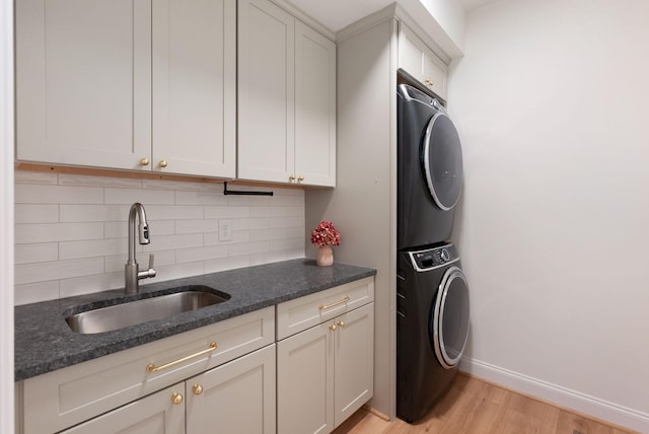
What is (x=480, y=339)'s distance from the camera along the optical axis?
7.36 ft

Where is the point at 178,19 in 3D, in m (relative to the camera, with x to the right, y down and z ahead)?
(-0.61, -0.83, 1.26)

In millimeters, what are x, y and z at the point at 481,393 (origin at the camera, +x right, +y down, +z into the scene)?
(1072, 1210, 2059)

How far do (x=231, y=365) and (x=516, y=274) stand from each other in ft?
6.34

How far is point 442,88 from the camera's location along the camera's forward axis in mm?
2281

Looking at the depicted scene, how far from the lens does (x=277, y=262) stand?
79.7 inches

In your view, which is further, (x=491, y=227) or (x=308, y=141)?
(x=491, y=227)

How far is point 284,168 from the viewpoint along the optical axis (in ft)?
5.57

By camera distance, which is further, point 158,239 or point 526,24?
point 526,24

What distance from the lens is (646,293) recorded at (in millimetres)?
1673

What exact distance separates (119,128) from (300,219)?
50.2 inches

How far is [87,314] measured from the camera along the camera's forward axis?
3.86 ft

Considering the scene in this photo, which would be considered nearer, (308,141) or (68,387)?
(68,387)

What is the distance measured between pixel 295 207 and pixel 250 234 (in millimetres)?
414

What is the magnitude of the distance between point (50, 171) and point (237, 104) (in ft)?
2.66

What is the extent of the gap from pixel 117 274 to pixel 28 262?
297mm

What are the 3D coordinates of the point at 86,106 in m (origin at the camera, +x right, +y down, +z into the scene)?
(-0.84, -0.39, 1.06)

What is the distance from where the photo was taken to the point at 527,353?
2.04 m

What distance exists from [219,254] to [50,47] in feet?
3.64

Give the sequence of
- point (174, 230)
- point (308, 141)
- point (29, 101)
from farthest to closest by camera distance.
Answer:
point (308, 141)
point (174, 230)
point (29, 101)

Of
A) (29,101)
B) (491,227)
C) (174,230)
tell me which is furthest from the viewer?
(491,227)

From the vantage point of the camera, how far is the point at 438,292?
1.82 metres

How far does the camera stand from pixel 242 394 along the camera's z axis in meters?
1.16
